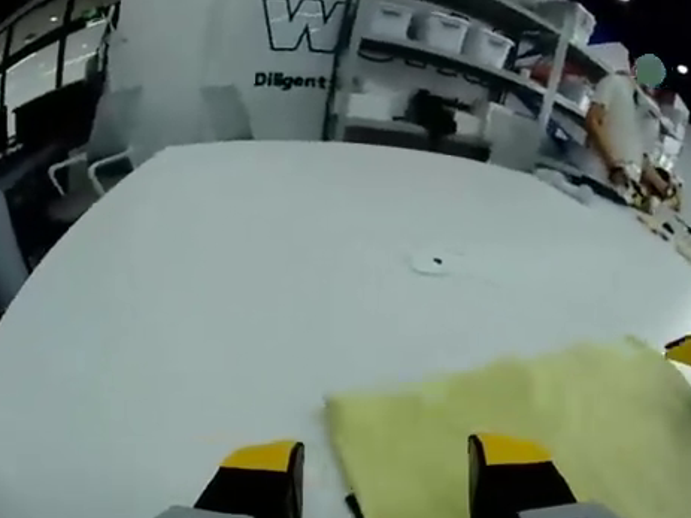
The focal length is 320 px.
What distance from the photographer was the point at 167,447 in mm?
132

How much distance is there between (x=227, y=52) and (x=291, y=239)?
88.21 inches

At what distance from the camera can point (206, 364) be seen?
185 millimetres

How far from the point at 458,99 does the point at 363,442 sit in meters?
2.840

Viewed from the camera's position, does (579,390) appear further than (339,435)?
Yes

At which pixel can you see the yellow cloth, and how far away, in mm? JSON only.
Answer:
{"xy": [539, 433], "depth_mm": 152}

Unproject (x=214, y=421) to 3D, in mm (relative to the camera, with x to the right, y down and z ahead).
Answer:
(-78, 89, 152)

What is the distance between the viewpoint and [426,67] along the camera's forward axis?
2185mm

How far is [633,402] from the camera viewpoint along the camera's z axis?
6.50 inches

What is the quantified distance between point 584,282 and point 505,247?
4.95 inches

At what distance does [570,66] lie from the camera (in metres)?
2.060

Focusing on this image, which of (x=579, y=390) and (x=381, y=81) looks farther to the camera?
(x=381, y=81)

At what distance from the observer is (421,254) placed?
0.337 meters

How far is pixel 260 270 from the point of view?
0.918 ft

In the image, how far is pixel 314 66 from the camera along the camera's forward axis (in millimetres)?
2049

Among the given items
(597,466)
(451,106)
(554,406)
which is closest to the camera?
(597,466)

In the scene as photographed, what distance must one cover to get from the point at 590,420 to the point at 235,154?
722 millimetres

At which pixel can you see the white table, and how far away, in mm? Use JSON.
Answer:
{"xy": [241, 269], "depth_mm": 280}

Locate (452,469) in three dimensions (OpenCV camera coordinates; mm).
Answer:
(55, 112, 134)
